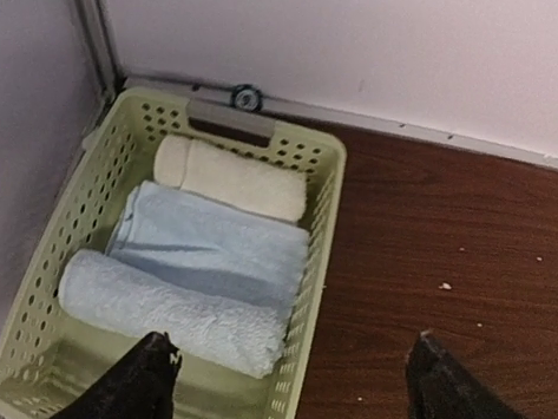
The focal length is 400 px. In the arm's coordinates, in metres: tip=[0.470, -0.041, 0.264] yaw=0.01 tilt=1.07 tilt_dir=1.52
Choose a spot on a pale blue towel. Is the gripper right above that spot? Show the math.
Pale blue towel: pixel (210, 248)
Where the gripper would land: (252, 390)
Error right in the picture: about -0.042 m
Error up in the picture: about 0.117 m
Picture right, in the arm's axes = (cos(yaw), sin(yaw)) = (cos(0.01), sin(0.01)) = (1.000, 0.010)
Picture up, in the arm's axes = (-sin(yaw), cos(yaw)) = (-0.010, 1.000)
Move = error right * picture right + error up * picture up = -0.042 * (1.000, 0.010) + 0.117 * (-0.010, 1.000) = (-0.043, 0.117) m
Target = tip + move = (0.470, -0.041) + (-0.043, 0.117) = (0.427, 0.076) m
Length of the move = sqrt((-0.043)^2 + 0.117^2) = 0.125 m
Lined up (within 0.02 m)? 0.125 >= 0.02, so no
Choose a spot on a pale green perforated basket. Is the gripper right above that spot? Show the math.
Pale green perforated basket: pixel (51, 354)
Where the gripper would land: (252, 390)
Error right in the picture: about -0.175 m
Error up in the picture: about 0.007 m
Picture right, in the arm's axes = (cos(yaw), sin(yaw)) = (cos(0.01), sin(0.01)) = (1.000, 0.010)
Picture up, in the arm's axes = (-sin(yaw), cos(yaw)) = (-0.010, 1.000)
Move = error right * picture right + error up * picture up = -0.175 * (1.000, 0.010) + 0.007 * (-0.010, 1.000) = (-0.175, 0.005) m
Target = tip + move = (0.470, -0.041) + (-0.175, 0.005) = (0.295, -0.036) m
Length of the move = sqrt((-0.175)^2 + 0.005^2) = 0.175 m
Lined up (within 0.02 m)? 0.175 >= 0.02, so no
